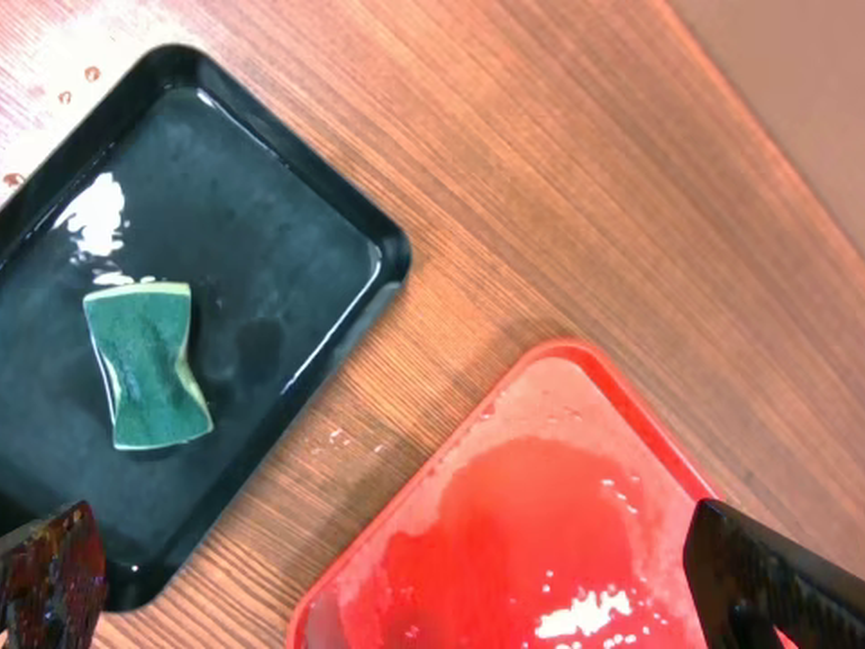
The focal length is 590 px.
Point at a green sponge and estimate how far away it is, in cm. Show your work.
Location: (136, 312)
Opposite edges: (134, 285), (161, 445)
Apparent span = √((161 - 134)² + (445 - 285)²) = 162 px
Physical span ≈ 9.0 cm
Distance = focal length · physical span / apparent span = 590 · 9.0 / 162 = 32.8 cm
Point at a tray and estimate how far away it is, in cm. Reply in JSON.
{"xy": [184, 195], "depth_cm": 34.9}
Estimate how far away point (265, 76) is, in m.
0.36
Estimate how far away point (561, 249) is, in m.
0.43
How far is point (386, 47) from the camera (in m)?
0.39
